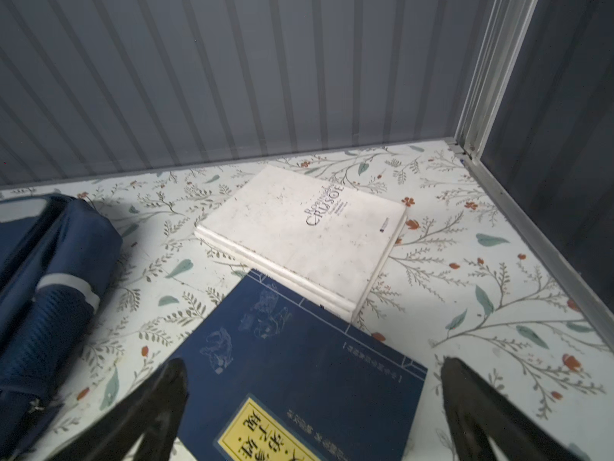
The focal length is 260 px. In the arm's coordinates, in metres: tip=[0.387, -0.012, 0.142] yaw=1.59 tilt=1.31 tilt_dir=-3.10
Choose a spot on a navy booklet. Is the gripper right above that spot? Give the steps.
Navy booklet: pixel (302, 389)
Where the gripper would land: (327, 444)
Error right in the image ≈ -0.017 m
Error up in the image ≈ 0.031 m
Image right, in the arm's axes = (cos(yaw), sin(yaw)) = (cos(1.59), sin(1.59)) = (-0.019, 1.000)
Image up, in the arm's axes = (-sin(yaw), cos(yaw)) = (-1.000, -0.019)
Move = error right × image right + error up × image up = -0.017 × (-0.019, 1.000) + 0.031 × (-1.000, -0.019) = (-0.031, -0.018) m
Goal = tip + move = (0.387, -0.012) + (-0.031, -0.018) = (0.356, -0.030) m
Length of the move = √((-0.031)² + (-0.018)²) = 0.036 m
Lined up (within 0.02 m)? 0.036 ≥ 0.02, so no
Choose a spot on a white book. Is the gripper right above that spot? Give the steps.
White book: pixel (307, 229)
Where the gripper would land: (327, 444)
Error right in the image ≈ -0.015 m
Error up in the image ≈ 0.183 m
Image right, in the arm's axes = (cos(yaw), sin(yaw)) = (cos(1.59), sin(1.59)) = (-0.019, 1.000)
Image up, in the arm's axes = (-sin(yaw), cos(yaw)) = (-1.000, -0.019)
Move = error right × image right + error up × image up = -0.015 × (-0.019, 1.000) + 0.183 × (-1.000, -0.019) = (-0.183, -0.018) m
Goal = tip + move = (0.387, -0.012) + (-0.183, -0.018) = (0.204, -0.030) m
Length of the move = √((-0.183)² + (-0.018)²) = 0.184 m
Lined up (within 0.02 m)? 0.184 ≥ 0.02, so no
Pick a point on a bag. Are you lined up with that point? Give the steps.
Bag: pixel (38, 245)
Where the gripper would land: (327, 444)
Error right in the image ≈ -0.291 m
Error up in the image ≈ 0.151 m
Image right, in the arm's axes = (cos(yaw), sin(yaw)) = (cos(1.59), sin(1.59)) = (-0.019, 1.000)
Image up, in the arm's axes = (-sin(yaw), cos(yaw)) = (-1.000, -0.019)
Move = error right × image right + error up × image up = -0.291 × (-0.019, 1.000) + 0.151 × (-1.000, -0.019) = (-0.145, -0.294) m
Goal = tip + move = (0.387, -0.012) + (-0.145, -0.294) = (0.242, -0.306) m
Length of the move = √((-0.145)² + (-0.294)²) = 0.328 m
Lined up (within 0.02 m)? 0.328 ≥ 0.02, so no
